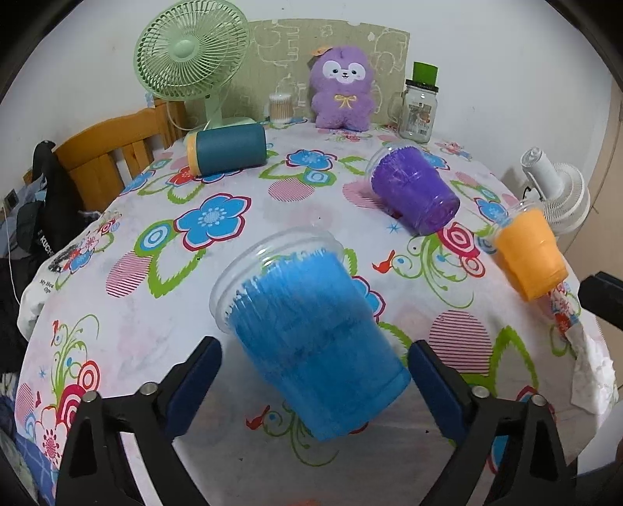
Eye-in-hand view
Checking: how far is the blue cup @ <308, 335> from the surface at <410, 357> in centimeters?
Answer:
5.6 cm
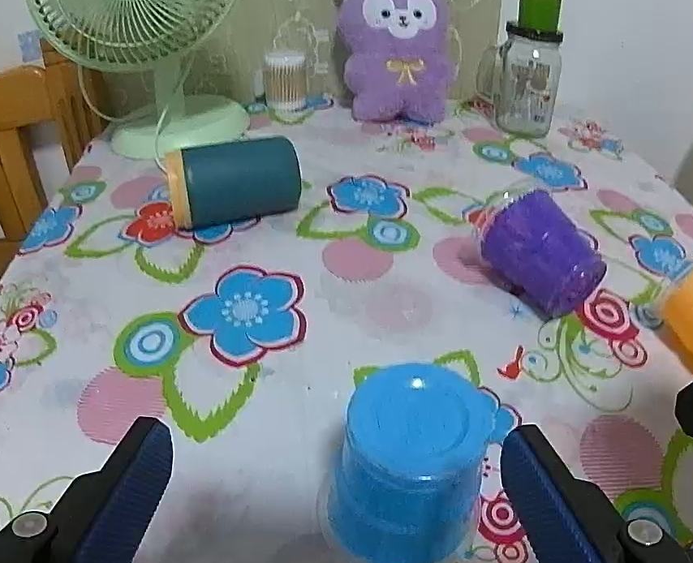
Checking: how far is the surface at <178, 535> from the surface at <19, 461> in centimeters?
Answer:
10.9 cm
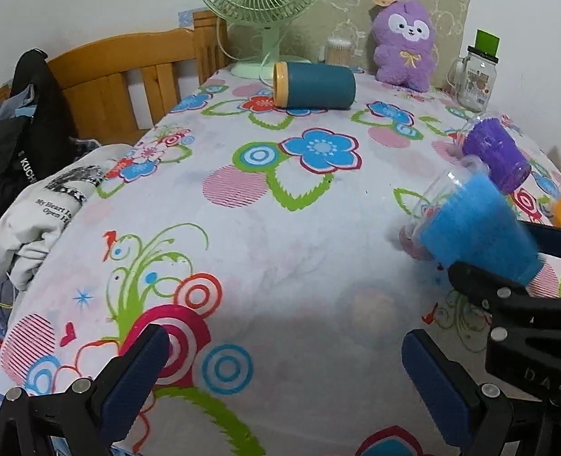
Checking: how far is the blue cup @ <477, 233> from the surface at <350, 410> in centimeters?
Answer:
11.8 cm
